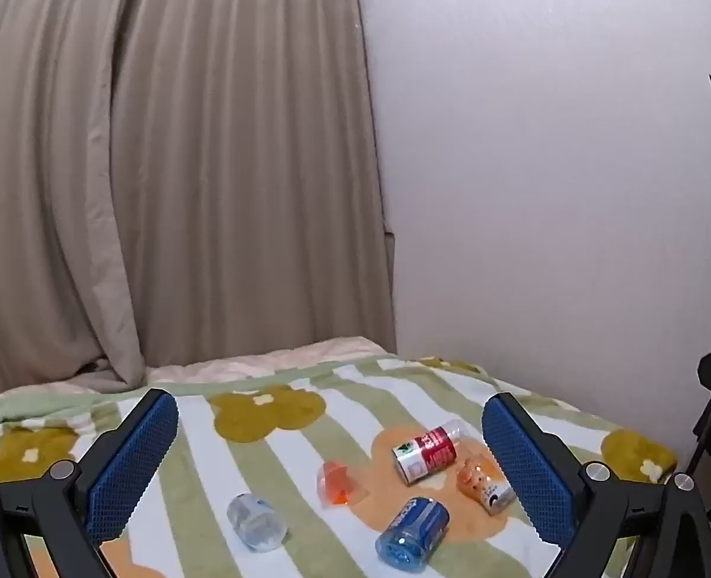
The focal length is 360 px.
Operator: Is the separation between point (427, 522) and the camera under 70 cm? (Y/N)
Robot: Y.
Operator: From the camera's point of view, which is nearer: point (102, 182) or point (306, 185)? Tell me briefly.
Robot: Going with point (102, 182).
Operator: Based on this photo, what's the distance between point (212, 246) and point (324, 384)? Tell me briefly.
Robot: Straight line: 62.4 cm.
Operator: depth from camera for point (212, 246)
Tell me briefly.
Robot: Around 112.9 cm.
Operator: Determine the distance from point (427, 522) to point (68, 399). Tell me briefly.
Robot: It comes to 94.3 cm.
